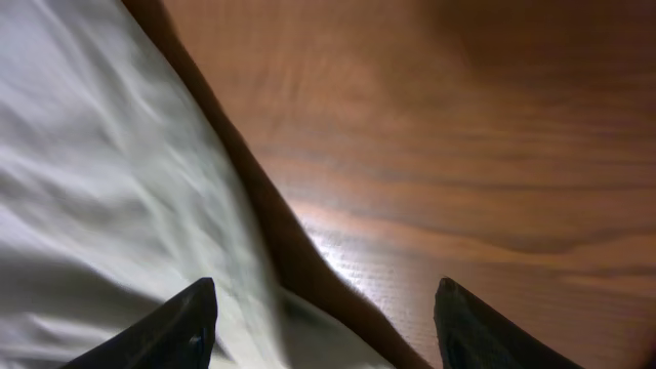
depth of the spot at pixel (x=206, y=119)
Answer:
8.4 inches
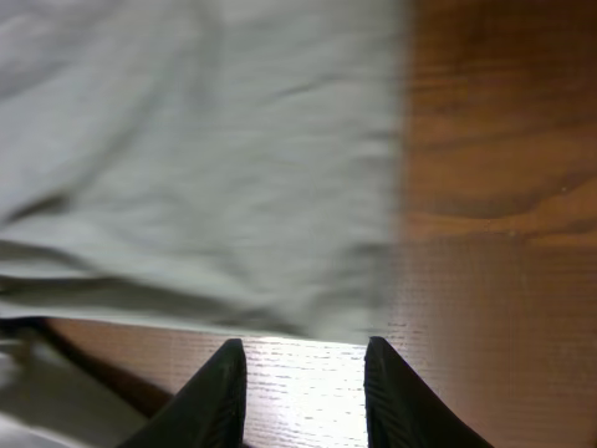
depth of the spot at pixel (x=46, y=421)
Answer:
11.0 inches
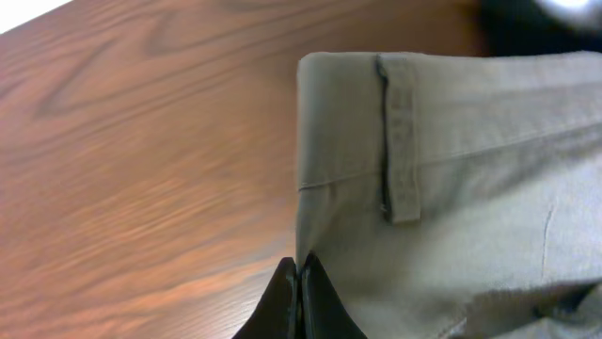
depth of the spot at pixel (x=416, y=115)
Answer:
10.9 inches
